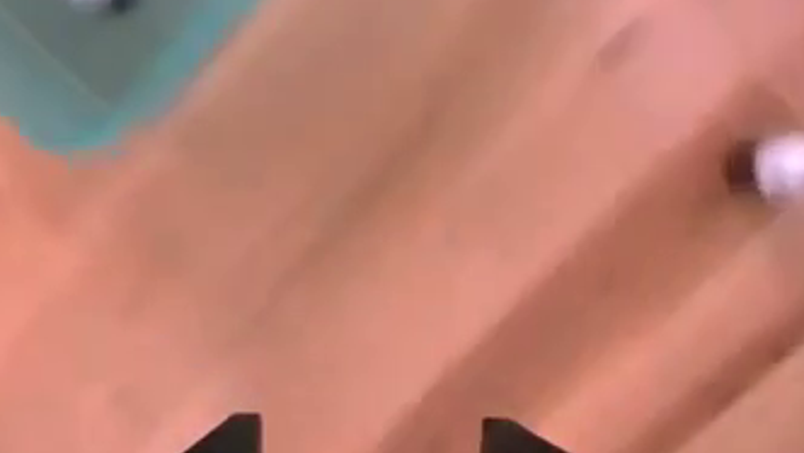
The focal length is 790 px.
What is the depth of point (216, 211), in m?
0.304
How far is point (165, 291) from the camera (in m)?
0.314
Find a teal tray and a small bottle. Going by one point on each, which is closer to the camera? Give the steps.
Teal tray: pixel (81, 71), depth ≈ 29.7 cm
Small bottle: pixel (780, 168), depth ≈ 24.7 cm
Depths: 24.7 < 29.7
Closer to the camera: small bottle
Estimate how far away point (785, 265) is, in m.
0.286
